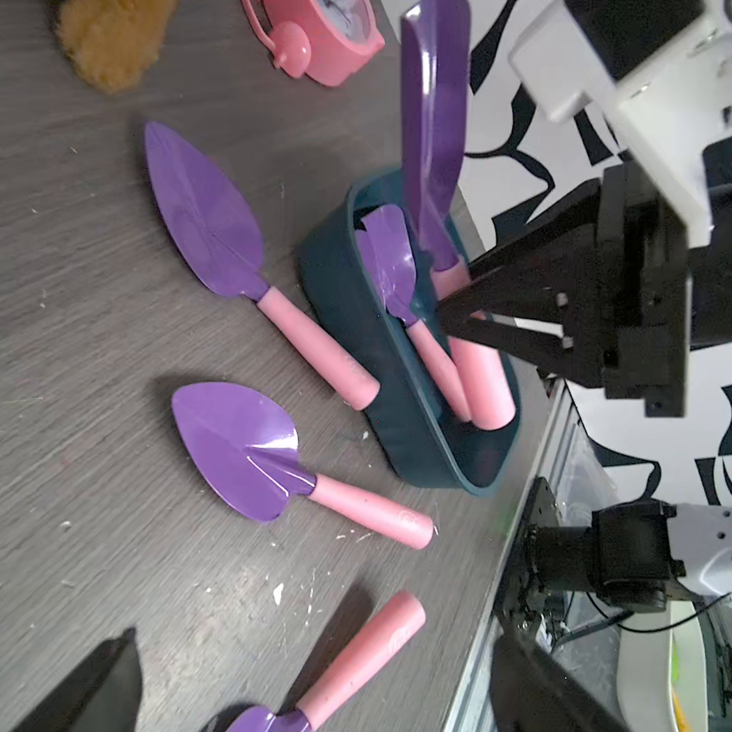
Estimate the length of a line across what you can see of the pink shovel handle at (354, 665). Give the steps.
Physical span ≈ 9.9 cm
Opposite edges: (305, 717), (418, 600)
Apparent span = √((418 - 305)² + (717 - 600)²) = 163 px
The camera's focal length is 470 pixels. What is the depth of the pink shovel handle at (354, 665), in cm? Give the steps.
Depth = focal length · physical span / apparent span = 470 · 9.9 / 163 = 28.5 cm
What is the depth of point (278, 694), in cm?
27.4
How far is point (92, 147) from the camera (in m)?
0.259
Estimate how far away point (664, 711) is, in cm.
56.4
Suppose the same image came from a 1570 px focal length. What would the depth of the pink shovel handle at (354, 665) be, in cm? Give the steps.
Depth = focal length · physical span / apparent span = 1570 · 9.9 / 163 = 95.4 cm
